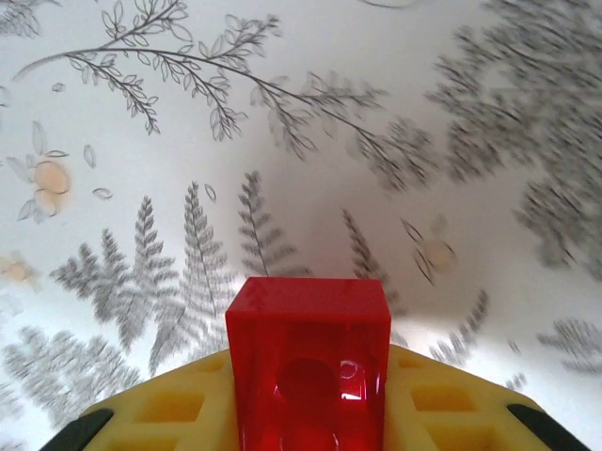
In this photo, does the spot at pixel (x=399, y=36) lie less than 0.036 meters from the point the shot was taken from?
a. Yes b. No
b
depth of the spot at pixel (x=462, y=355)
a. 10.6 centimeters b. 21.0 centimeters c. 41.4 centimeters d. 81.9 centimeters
a
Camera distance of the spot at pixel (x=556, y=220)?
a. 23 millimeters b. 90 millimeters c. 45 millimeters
b
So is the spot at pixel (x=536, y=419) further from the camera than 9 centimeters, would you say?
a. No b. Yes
a
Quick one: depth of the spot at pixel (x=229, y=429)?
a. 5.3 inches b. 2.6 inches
b
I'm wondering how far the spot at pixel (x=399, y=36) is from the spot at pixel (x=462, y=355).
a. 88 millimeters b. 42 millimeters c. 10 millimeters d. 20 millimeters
a
